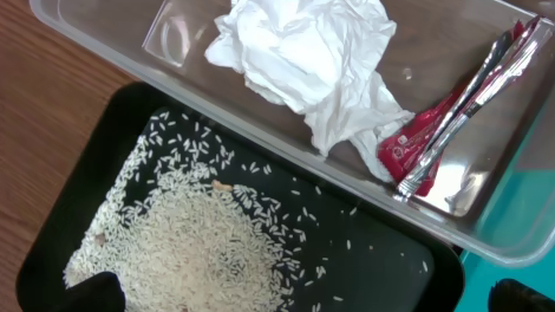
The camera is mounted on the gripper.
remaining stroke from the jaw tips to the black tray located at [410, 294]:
13.5 centimeters.
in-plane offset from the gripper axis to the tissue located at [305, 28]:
0.2 centimeters left, then 3.6 centimeters up.
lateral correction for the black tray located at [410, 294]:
Right.
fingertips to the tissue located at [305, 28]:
21.4 centimeters.
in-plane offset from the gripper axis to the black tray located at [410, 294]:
7.4 centimeters right, then 13.7 centimeters down.
